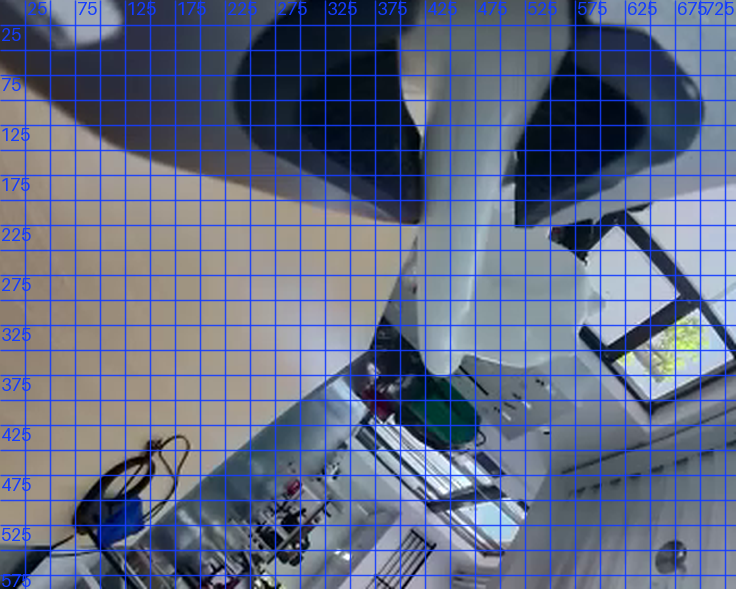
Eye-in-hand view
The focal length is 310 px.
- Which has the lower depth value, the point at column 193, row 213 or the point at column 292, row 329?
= point at column 193, row 213
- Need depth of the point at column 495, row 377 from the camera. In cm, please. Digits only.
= 213.6
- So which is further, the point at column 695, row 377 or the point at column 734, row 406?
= point at column 695, row 377
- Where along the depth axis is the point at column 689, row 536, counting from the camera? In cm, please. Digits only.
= 83.0
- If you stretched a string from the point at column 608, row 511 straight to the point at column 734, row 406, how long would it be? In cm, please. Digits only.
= 133.4
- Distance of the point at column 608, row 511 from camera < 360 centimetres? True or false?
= true
